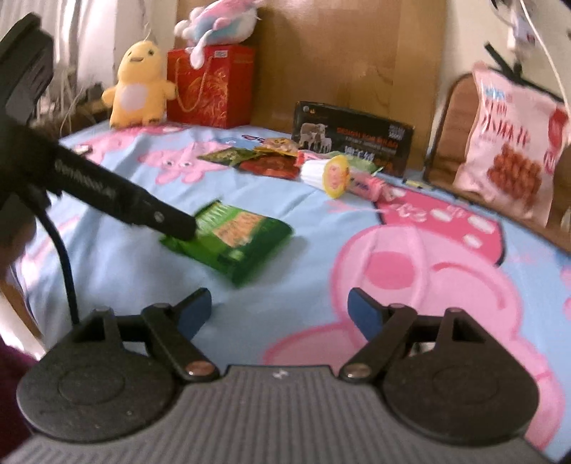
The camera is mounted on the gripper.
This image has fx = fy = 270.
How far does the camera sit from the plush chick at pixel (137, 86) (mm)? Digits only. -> 476
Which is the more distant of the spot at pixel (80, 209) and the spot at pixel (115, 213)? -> spot at pixel (80, 209)
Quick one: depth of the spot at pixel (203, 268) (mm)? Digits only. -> 174
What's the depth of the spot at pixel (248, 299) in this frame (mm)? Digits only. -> 155
